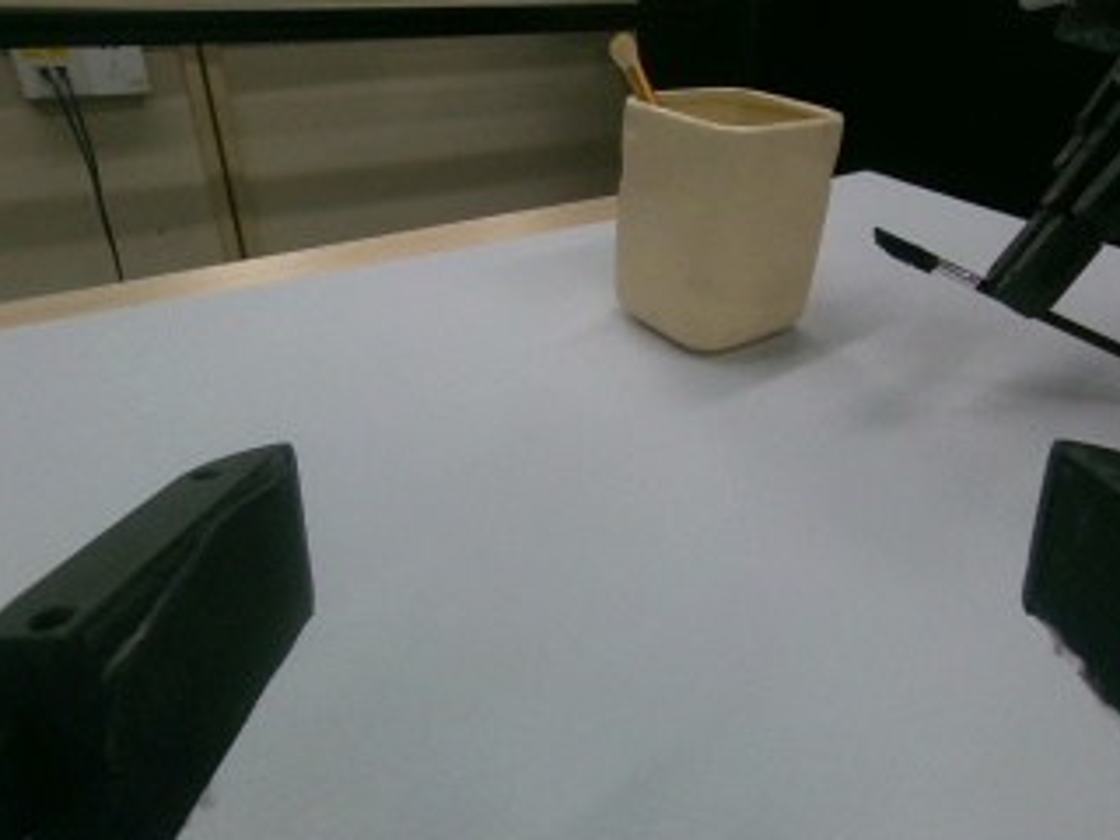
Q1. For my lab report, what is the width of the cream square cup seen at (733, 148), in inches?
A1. I'd say 4 inches.

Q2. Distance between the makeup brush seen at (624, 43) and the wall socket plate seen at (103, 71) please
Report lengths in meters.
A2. Roughly 1.20 meters.

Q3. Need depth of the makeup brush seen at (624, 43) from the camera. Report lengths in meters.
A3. That's 0.35 meters.

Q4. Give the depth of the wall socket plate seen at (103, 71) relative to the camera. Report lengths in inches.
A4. It's 47 inches away.

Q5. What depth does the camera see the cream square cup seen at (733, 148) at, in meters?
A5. Estimated at 0.32 meters.

